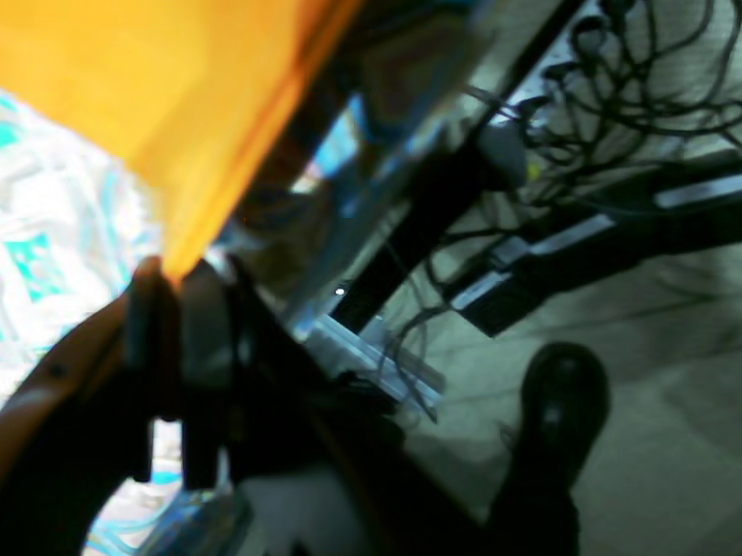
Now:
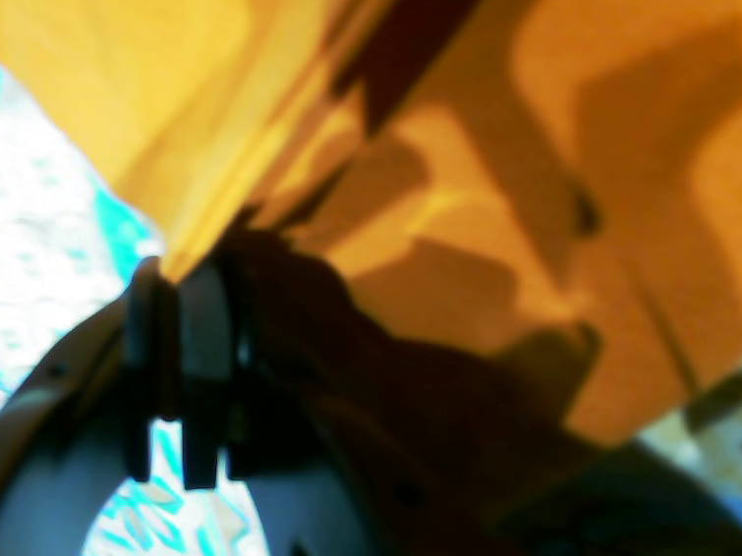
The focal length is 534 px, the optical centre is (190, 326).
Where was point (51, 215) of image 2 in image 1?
out of view
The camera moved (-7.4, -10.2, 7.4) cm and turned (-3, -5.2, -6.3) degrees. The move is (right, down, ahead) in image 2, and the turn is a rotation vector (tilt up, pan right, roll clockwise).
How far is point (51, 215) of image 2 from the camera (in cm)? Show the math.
Same point in image 1: out of view, so can't triangulate
Depth by eye ~ 16.4 cm
